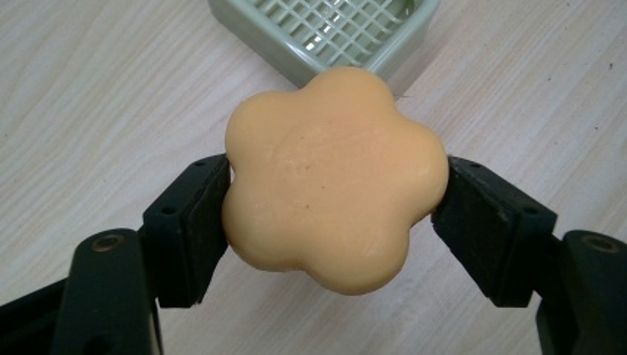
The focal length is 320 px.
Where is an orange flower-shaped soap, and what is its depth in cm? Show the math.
Pixel: (340, 166)
Opposite edges: (227, 143), (435, 206)
Span in pixels = sqrt((435 - 227)^2 + (206 - 143)^2) = 217 px
Actual span ≈ 5.7 cm
Depth = focal length * actual span / span in pixels = 320 * 5.7 / 217 = 8.4 cm
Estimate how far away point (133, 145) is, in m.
0.19
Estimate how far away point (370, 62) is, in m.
0.16
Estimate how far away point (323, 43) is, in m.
0.18
